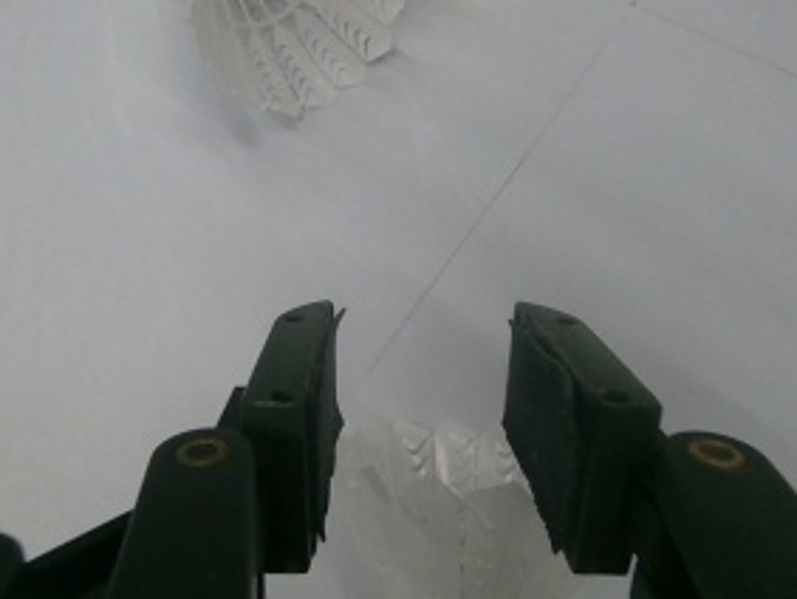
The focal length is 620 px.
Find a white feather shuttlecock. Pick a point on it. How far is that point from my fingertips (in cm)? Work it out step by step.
Where the fingertips would meet: at (423, 374), depth: about 11.2 cm
White feather shuttlecock: at (289, 49), depth: about 19.6 cm
Forward = object depth - fingertip depth = 19.6 - 11.2 = 8.4 cm
Right of the fingertips: about -3.6 cm
Down from the fingertips: about -9.9 cm
Distance = sqrt(forward^2 + right^2 + down^2) = sqrt(8.4^2 + (-3.6)^2 + (-9.9)^2) = 13.5 cm
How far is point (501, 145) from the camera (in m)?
0.178
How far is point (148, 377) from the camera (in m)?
0.177
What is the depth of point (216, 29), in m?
0.203
